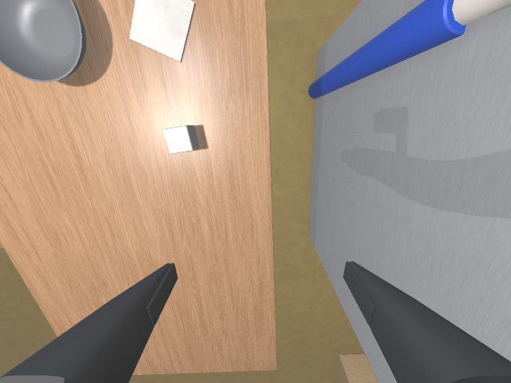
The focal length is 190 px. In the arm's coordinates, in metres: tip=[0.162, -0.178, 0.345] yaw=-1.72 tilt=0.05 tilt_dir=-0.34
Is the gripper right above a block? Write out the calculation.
Block: at (181, 139)
Going straight down, the gripper lands at: (256, 160)
Offset right in the image ≈ -0.138 m
Offset up in the image ≈ 0.051 m
Image right, in the arm's axes = (cos(yaw), sin(yaw)) = (cos(-1.72), sin(-1.72)) = (-0.149, -0.989)
Image up, in the arm's axes = (-sin(yaw), cos(yaw)) = (0.989, -0.149)
Move = offset right × image right + offset up × image up = -0.138 × (-0.149, -0.989) + 0.051 × (0.989, -0.149) = (0.071, 0.129) m
Goal = tip + move = (0.162, -0.178) + (0.071, 0.129) = (0.233, -0.049) m
Distance to move = √(0.071² + 0.129²) = 0.147 m
Lined up (within 0.02 m)? 0.147 ≥ 0.02, so no
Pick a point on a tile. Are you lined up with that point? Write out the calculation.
Tile: at (162, 25)
Going straight down, the gripper lands at: (256, 160)
Offset right in the image ≈ -0.159 m
Offset up in the image ≈ 0.237 m
Image right, in the arm's axes = (cos(yaw), sin(yaw)) = (cos(-1.72), sin(-1.72)) = (-0.149, -0.989)
Image up, in the arm's axes = (-sin(yaw), cos(yaw)) = (0.989, -0.149)
Move = offset right × image right + offset up × image up = -0.159 × (-0.149, -0.989) + 0.237 × (0.989, -0.149) = (0.258, 0.122) m
Goal = tip + move = (0.162, -0.178) + (0.258, 0.122) = (0.420, -0.056) m
Distance to move = √(0.258² + 0.122²) = 0.285 m
Lined up (within 0.02 m)? 0.285 ≥ 0.02, so no
